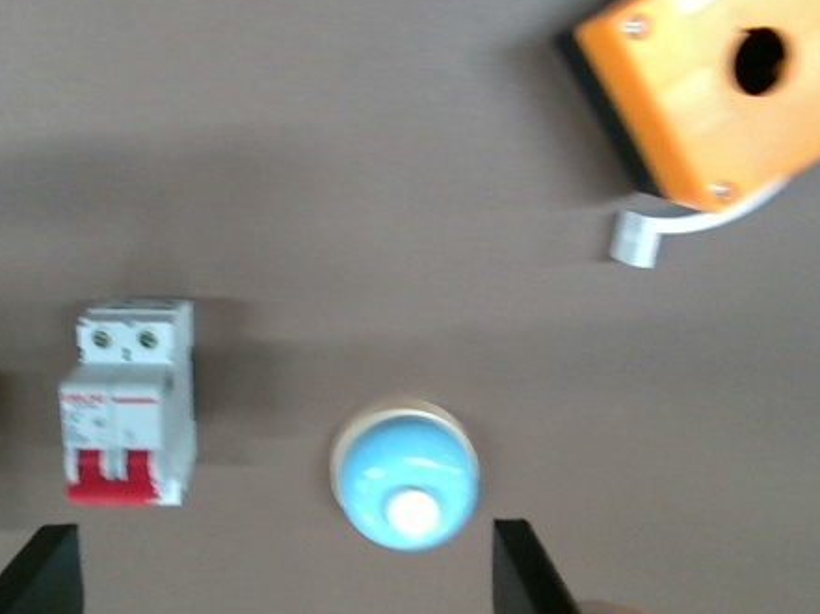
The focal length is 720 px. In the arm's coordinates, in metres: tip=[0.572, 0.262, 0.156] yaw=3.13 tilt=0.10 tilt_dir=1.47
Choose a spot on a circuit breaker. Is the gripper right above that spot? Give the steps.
Circuit breaker: pixel (129, 428)
Spot straight below the gripper: (308, 333)
Gap right in the image ≈ -0.064 m
Gap up in the image ≈ -0.016 m
Image right, in the arm's axes = (cos(yaw), sin(yaw)) = (cos(3.13), sin(3.13)) = (-1.000, 0.012)
Image up, in the arm's axes = (-sin(yaw), cos(yaw)) = (-0.012, -1.000)
Move = gap right * image right + gap up * image up = -0.064 * (-1.000, 0.012) + (-0.016) * (-0.012, -1.000) = (0.064, 0.015) m
Target = tip + move = (0.572, 0.262) + (0.064, 0.015) = (0.636, 0.277) m
Distance to move = sqrt(0.064^2 + 0.015^2) = 0.066 m
Lined up (within 0.02 m)? 0.066 >= 0.02, so no
